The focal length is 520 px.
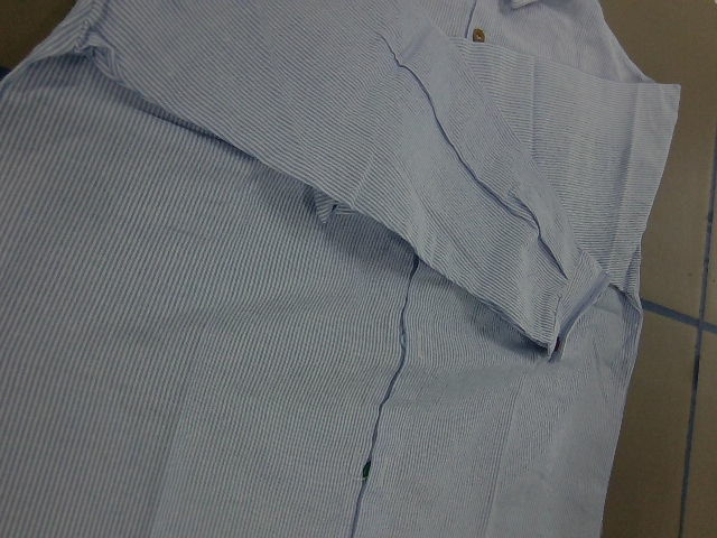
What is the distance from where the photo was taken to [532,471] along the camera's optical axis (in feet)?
1.444

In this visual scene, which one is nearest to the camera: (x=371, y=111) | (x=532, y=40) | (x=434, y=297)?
(x=371, y=111)

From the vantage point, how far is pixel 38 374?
257mm

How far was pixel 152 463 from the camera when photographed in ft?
0.932

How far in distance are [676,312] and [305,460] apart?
0.466m

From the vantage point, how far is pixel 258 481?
0.315 m

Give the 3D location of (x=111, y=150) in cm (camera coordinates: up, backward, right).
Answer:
(6.5, -27.7, -13.2)

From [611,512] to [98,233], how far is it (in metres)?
0.514

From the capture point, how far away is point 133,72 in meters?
0.280

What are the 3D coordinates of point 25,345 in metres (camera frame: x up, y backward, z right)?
(-0.036, -0.254, -0.164)

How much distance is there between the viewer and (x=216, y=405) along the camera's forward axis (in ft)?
0.997

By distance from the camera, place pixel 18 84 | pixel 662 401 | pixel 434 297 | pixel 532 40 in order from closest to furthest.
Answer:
pixel 18 84
pixel 434 297
pixel 532 40
pixel 662 401

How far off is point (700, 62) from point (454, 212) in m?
0.459

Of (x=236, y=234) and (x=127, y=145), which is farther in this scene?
(x=236, y=234)

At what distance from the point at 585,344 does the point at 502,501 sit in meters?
0.164

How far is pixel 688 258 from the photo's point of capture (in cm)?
59.6

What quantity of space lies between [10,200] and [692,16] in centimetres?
72.7

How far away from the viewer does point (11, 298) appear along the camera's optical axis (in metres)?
0.253

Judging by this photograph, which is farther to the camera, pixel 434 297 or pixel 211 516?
pixel 434 297

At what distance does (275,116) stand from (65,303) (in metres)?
0.160

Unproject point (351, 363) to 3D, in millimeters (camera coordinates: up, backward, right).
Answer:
(-62, -352, -5)

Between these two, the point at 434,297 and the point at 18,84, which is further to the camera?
the point at 434,297

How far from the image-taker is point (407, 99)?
380mm
